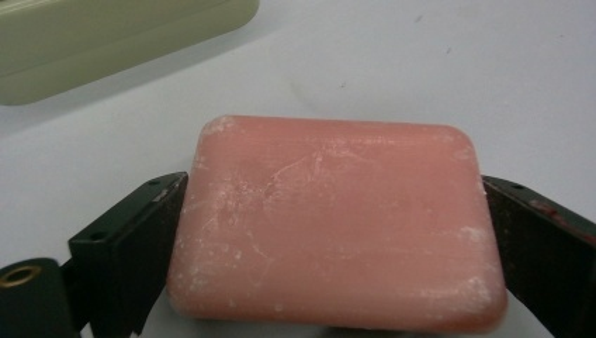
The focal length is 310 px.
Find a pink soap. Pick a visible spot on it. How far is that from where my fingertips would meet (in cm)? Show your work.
Where the fingertips would meet: pixel (324, 189), depth ≈ 11.4 cm
Pink soap: pixel (336, 235), depth ≈ 6.7 cm
Forward = object depth - fingertip depth = 6.7 - 11.4 = -4.7 cm
Right of the fingertips ≈ -0.1 cm
Down from the fingertips ≈ 0.7 cm
Distance = √(forward² + right² + down²) = √((-4.7)² + (-0.1)² + 0.7²) = 4.8 cm
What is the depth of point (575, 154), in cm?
11.1
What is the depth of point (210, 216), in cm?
6.9
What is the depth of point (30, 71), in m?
0.111
